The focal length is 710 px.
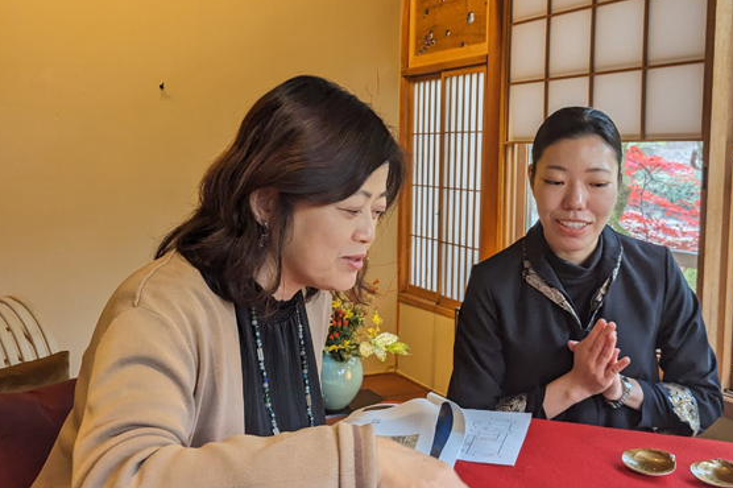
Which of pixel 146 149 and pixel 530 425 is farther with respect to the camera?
pixel 146 149

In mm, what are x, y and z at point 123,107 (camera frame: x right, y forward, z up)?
(-1333, 4002, 750)

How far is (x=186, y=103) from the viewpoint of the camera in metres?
4.17

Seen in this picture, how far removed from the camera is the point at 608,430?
133 centimetres

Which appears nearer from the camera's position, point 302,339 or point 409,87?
point 302,339

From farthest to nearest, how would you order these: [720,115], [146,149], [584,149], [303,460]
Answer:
[146,149] > [720,115] > [584,149] > [303,460]

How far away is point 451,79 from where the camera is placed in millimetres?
4500

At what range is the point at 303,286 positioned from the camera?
1329 mm

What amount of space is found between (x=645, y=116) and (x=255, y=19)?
2.45 metres

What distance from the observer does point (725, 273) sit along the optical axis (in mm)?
2563

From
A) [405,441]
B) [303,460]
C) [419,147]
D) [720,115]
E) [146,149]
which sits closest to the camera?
[303,460]

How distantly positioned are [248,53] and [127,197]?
112cm

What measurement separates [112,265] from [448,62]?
2320 mm

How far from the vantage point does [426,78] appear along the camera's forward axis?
478 centimetres

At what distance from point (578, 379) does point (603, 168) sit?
50 cm

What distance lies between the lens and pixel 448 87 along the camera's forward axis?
4539mm

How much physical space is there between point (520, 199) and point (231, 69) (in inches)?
74.0

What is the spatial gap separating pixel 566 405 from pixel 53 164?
3226mm

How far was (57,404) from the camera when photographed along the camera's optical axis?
156cm

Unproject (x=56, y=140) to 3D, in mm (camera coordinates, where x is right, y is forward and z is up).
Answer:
(-1629, 3849, 543)

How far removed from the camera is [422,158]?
4941 mm

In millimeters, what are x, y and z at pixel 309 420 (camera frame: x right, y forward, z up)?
(-111, 1383, -345)

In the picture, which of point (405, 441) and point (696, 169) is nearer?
point (405, 441)
